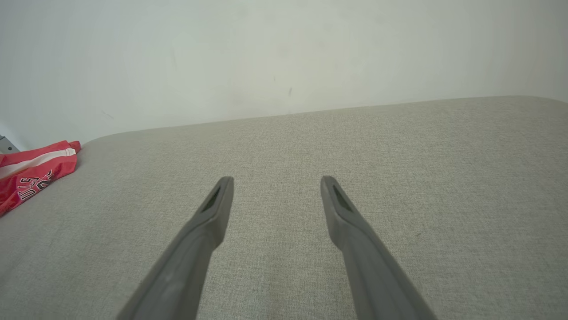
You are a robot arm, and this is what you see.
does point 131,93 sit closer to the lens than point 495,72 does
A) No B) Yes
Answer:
A)
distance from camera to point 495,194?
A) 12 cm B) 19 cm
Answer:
B)
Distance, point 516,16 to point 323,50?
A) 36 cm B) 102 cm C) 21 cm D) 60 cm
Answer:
A)
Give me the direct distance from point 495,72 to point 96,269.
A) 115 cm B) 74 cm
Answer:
B)
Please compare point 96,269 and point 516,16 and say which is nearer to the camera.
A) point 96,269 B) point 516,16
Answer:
A)
